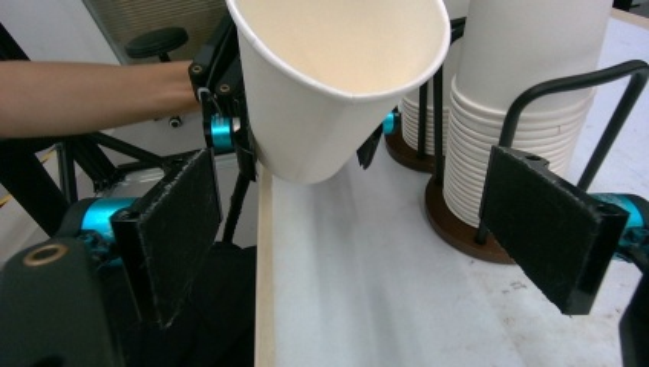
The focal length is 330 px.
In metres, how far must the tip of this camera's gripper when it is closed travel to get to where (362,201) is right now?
0.185

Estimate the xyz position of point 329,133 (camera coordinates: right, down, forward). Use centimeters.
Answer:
(0.2, -1.6, 10.9)

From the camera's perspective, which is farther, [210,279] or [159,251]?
[210,279]

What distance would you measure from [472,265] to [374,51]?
0.544ft

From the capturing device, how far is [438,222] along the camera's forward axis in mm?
249

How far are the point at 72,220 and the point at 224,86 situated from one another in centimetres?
11.9

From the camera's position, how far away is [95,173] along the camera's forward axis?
1488 millimetres

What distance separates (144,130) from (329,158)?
7.842ft

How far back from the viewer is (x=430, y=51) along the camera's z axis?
0.368ft

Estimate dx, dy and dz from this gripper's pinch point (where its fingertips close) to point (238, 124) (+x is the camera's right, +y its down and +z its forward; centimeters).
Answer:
(-5.2, -3.6, 5.3)

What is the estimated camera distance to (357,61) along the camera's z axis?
0.142m

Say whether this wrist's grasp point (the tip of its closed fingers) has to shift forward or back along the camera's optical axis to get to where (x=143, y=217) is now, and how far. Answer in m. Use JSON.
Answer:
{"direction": "back", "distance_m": 0.047}

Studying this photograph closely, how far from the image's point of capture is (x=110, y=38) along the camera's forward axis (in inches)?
92.09

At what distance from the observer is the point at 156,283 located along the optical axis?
6.9 centimetres

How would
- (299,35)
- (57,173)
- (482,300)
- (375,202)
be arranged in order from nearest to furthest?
(299,35) < (482,300) < (375,202) < (57,173)

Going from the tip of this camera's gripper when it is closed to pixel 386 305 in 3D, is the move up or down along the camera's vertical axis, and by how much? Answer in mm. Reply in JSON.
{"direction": "down", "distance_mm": 74}

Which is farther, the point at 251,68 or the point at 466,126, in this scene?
the point at 466,126

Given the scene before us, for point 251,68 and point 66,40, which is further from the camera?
point 66,40

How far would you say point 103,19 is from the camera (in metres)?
2.254

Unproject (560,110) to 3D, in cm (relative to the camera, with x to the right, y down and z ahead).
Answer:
(11.9, -3.6, 16.6)

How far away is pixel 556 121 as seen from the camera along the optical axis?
6.66 inches

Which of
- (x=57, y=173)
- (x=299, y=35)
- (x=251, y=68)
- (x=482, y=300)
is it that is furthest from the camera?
(x=57, y=173)

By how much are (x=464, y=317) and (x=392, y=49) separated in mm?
165

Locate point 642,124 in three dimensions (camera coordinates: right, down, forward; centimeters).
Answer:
(28.7, -5.3, 29.9)

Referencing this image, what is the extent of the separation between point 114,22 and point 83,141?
136.9cm

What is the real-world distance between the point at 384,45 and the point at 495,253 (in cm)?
16.2

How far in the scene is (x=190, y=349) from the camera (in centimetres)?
36.0
